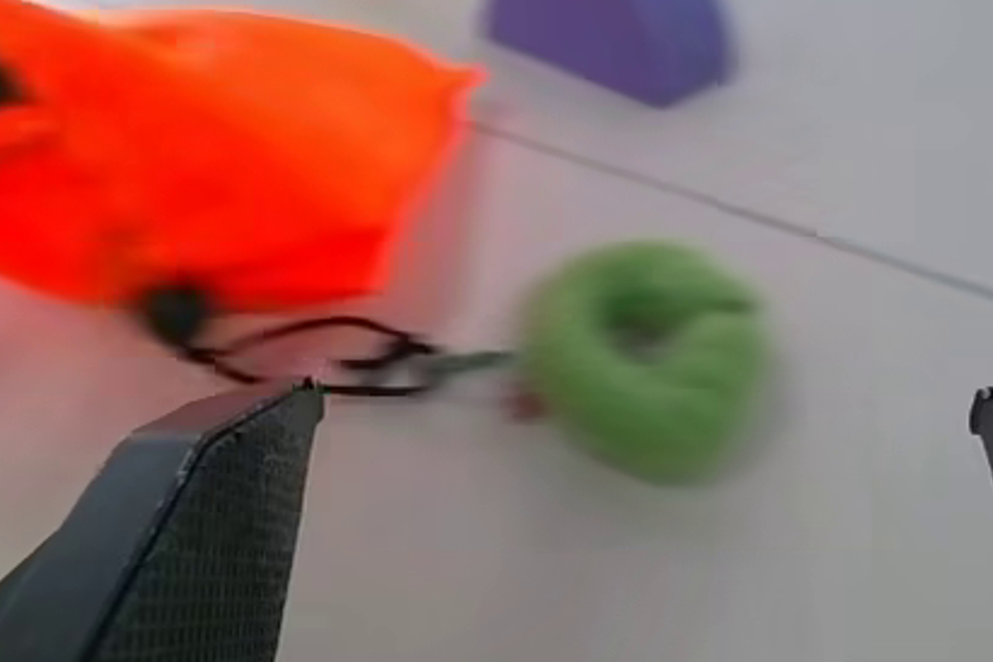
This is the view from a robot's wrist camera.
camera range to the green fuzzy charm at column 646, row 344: 0.24 meters.
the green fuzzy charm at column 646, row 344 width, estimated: 0.06 meters.
